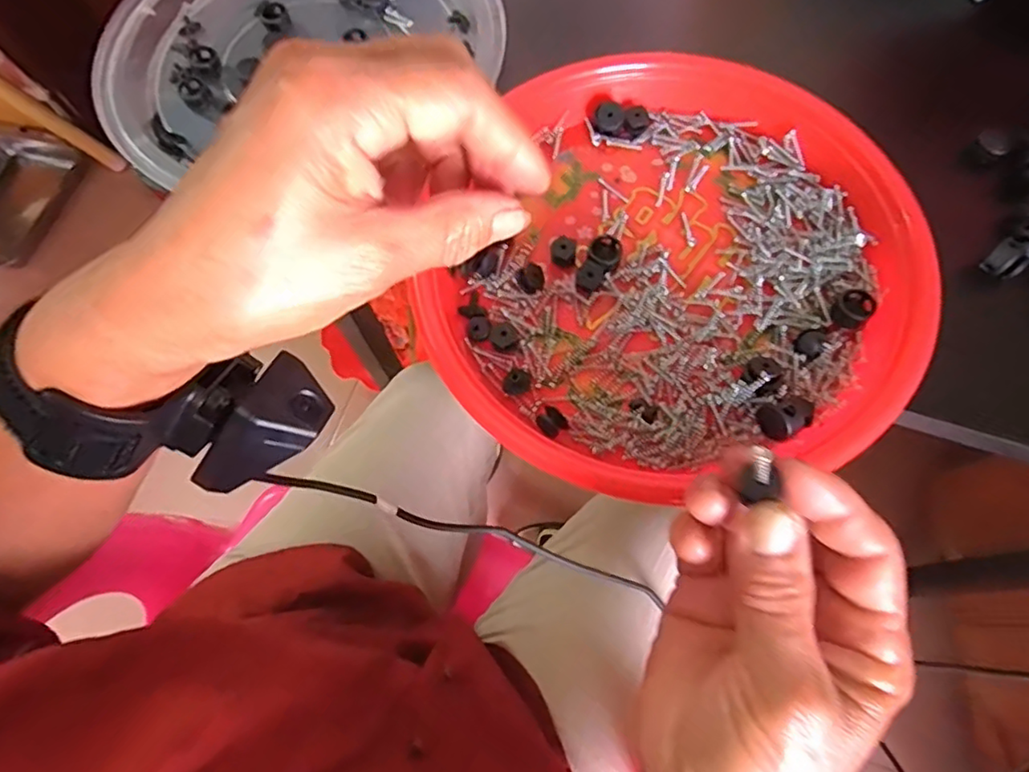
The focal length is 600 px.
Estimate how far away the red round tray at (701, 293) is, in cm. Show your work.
Opposite edges: (411, 283), (940, 283)
True size ≈ 26.0 cm
Size in pixels = 940 − 411 = 529 px
Depth = focal length × true size ÷ size in pixels = 600 × 26.0 ÷ 529 = 29.5 cm
